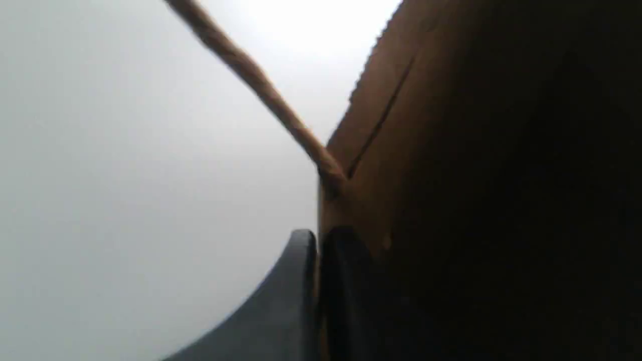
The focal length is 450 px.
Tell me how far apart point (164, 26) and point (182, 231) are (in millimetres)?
130

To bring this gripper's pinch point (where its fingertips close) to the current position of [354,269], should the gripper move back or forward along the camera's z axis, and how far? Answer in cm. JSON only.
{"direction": "back", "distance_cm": 2.9}

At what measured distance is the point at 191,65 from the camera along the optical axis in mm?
294

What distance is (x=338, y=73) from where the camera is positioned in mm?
353

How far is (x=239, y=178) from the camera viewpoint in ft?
0.97

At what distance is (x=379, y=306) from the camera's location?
78 millimetres

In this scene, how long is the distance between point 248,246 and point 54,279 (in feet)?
0.35

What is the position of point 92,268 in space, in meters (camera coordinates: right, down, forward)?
(-0.121, 0.062, 0.245)

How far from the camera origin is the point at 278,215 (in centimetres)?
30.6

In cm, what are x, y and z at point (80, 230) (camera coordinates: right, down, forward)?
(-12.7, 4.1, 24.6)

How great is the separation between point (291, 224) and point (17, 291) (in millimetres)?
157

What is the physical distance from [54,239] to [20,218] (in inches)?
0.76

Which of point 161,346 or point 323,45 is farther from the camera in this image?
point 323,45

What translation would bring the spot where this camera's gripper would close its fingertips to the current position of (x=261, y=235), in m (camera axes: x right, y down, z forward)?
(-0.038, 0.024, 0.175)

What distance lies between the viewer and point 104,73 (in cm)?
26.6

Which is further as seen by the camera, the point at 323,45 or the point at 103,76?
the point at 323,45

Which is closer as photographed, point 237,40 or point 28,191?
point 28,191

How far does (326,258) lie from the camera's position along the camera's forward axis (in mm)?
100

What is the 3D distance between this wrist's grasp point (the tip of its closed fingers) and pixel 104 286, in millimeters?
176

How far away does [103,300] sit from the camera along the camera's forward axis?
0.804 ft

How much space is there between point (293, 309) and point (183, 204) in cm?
21.3

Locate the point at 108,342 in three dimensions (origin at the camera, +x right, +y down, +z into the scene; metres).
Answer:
(-0.111, 0.101, 0.243)

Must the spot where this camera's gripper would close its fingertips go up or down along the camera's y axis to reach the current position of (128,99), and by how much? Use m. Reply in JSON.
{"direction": "up", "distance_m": 0.062}

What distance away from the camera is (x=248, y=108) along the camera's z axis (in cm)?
30.9

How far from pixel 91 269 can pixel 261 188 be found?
0.360ft
